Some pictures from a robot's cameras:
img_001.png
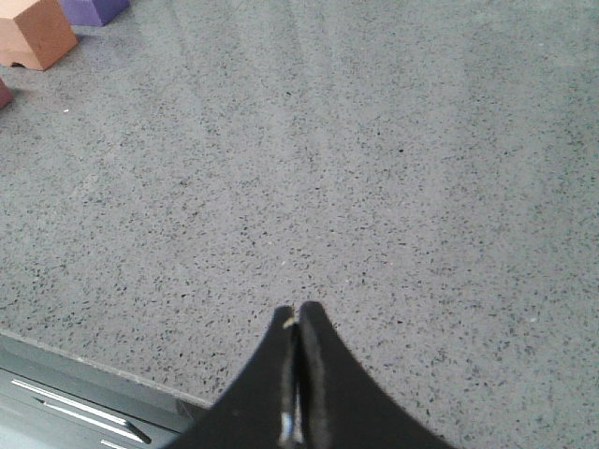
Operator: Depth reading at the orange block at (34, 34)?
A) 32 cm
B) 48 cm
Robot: B) 48 cm
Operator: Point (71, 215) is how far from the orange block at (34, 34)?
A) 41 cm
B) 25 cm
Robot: B) 25 cm
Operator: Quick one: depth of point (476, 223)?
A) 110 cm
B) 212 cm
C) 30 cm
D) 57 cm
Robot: C) 30 cm
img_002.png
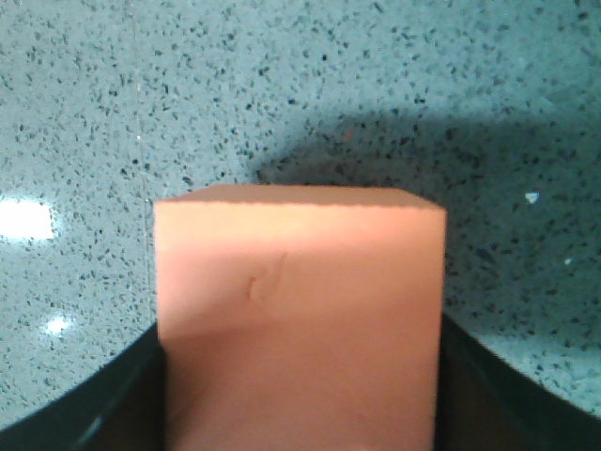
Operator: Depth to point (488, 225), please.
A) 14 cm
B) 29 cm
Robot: A) 14 cm
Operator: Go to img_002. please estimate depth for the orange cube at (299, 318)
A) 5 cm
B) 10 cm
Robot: B) 10 cm
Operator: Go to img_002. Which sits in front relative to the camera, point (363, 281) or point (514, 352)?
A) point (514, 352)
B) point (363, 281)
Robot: B) point (363, 281)
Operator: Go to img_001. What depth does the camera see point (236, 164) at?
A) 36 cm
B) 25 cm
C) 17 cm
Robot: A) 36 cm
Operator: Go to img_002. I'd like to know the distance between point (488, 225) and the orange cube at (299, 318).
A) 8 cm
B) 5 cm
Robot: A) 8 cm
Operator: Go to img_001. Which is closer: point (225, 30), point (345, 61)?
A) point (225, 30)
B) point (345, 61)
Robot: B) point (345, 61)
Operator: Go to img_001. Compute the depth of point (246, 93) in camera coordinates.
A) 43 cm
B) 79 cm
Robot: A) 43 cm
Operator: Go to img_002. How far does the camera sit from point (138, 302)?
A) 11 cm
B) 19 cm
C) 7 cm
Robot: B) 19 cm
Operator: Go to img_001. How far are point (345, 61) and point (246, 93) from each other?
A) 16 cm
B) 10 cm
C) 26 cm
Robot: B) 10 cm
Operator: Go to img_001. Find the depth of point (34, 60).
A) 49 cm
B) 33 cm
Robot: A) 49 cm
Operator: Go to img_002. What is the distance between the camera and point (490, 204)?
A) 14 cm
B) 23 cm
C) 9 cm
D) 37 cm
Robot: A) 14 cm
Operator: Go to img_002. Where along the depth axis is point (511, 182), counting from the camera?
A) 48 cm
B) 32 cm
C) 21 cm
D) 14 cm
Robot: D) 14 cm
